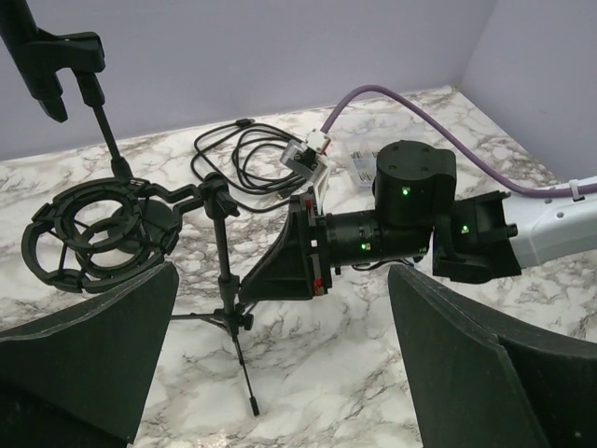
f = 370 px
Want the microphone at (20, 30) farther from the image centre? Push it from which side, left or right?

right

If the camera photo were rotated 360 degrees, which side of the microphone at (20, 30) would the small black tripod at (230, 317) appear on: right or left?

right

If the gripper was sweeping leftward in the camera view to line up with the small black tripod at (230, 317) and stopped now, which describes its error, overshot or stopped short?

stopped short

